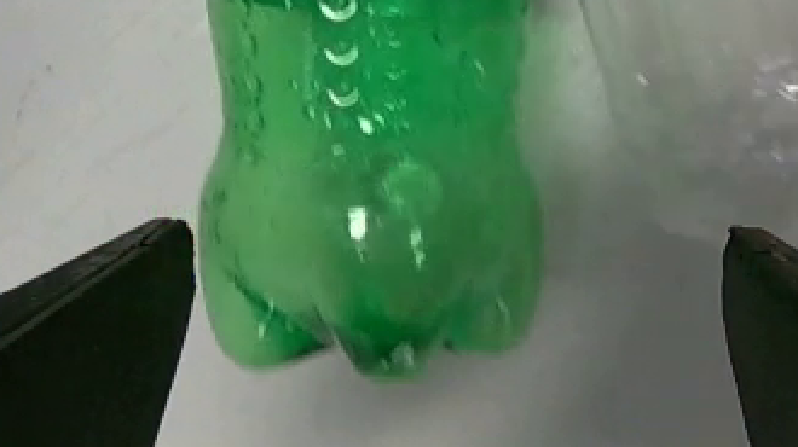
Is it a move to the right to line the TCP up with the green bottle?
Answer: no
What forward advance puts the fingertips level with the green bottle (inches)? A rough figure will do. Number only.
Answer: 1
